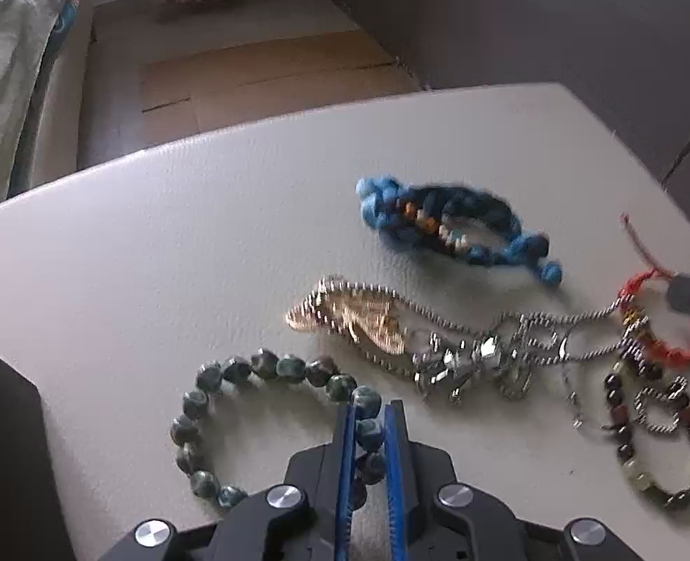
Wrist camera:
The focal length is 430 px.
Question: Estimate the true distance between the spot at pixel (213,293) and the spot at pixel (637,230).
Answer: 217 mm

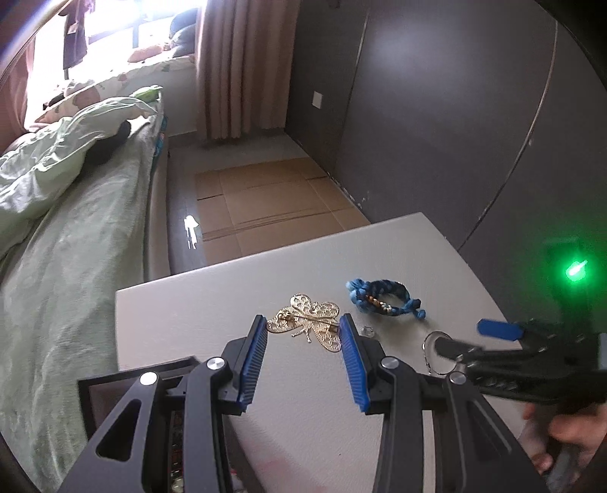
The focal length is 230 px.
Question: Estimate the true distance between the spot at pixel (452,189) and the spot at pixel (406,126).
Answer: 275 mm

